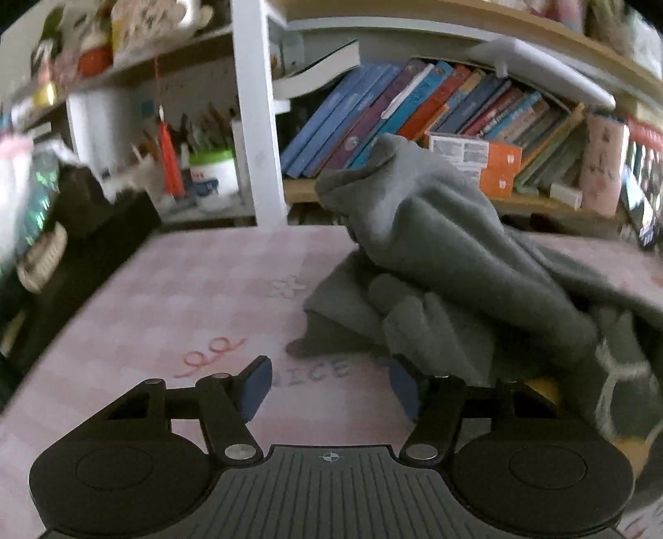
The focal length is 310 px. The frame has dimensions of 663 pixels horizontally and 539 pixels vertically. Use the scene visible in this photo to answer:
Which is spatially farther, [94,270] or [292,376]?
[94,270]

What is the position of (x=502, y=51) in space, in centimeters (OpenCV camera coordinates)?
(21.6, -29.8, 26.2)

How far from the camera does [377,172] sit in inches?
7.12

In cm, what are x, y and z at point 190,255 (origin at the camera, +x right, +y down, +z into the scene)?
(-18.0, -3.9, 36.5)

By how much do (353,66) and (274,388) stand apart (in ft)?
1.28

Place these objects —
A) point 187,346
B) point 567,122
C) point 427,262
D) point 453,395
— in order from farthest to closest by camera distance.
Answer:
1. point 567,122
2. point 187,346
3. point 427,262
4. point 453,395

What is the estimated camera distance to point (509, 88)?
348 millimetres

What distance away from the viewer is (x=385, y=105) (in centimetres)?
39.5

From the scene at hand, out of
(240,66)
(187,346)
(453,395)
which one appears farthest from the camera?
(240,66)

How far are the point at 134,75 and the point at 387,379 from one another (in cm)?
69.5

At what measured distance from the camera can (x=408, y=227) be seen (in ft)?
0.61

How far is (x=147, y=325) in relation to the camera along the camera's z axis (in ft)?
0.83

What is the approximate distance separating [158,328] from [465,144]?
42.8 cm

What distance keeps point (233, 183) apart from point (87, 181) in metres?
0.24

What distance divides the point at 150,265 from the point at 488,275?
1.234 ft

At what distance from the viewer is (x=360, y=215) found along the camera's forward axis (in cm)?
18.5

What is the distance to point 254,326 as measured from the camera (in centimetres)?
25.3

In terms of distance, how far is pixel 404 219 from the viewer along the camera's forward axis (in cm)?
18.7

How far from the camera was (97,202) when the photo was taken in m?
0.33

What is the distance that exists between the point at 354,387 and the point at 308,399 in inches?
1.23

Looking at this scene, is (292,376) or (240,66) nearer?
(292,376)

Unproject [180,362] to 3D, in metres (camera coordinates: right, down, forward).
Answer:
(-0.119, 0.060, 0.217)

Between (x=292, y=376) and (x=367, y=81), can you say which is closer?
(x=292, y=376)
